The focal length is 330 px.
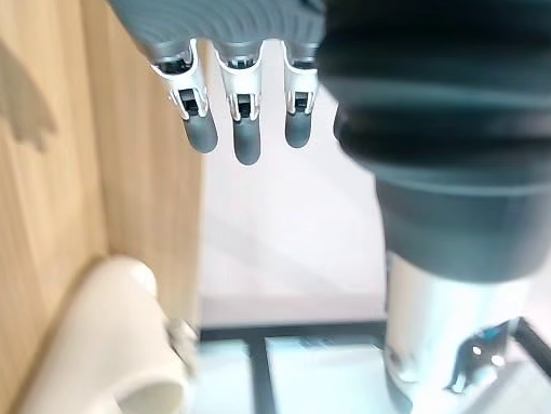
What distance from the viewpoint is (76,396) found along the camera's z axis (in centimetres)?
12.6

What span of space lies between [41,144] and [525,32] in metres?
0.16

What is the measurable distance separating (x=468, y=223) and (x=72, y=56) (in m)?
0.17

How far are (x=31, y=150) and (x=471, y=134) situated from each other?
0.502ft

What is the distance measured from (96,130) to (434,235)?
0.592 ft

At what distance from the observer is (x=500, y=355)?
0.07m

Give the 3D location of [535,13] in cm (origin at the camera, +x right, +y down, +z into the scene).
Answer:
(2.7, -2.0, 3.4)

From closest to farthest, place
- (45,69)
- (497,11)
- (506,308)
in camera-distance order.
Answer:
1. (497,11)
2. (506,308)
3. (45,69)

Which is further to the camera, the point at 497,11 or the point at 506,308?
the point at 506,308

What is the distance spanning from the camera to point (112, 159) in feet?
0.61

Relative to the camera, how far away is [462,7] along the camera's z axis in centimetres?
3.5

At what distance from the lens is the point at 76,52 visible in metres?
0.15

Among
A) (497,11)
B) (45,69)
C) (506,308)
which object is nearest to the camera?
(497,11)

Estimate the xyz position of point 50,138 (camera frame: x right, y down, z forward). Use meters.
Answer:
(-0.100, -0.030, 0.139)

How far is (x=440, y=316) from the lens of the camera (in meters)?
0.06

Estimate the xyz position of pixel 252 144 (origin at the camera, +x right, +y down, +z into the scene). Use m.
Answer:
(-0.010, -0.028, 0.145)

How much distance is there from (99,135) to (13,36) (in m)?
0.07

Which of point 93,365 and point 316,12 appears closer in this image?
point 316,12

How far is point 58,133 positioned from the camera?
0.14 meters

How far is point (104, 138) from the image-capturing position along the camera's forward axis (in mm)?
178

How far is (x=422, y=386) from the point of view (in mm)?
72
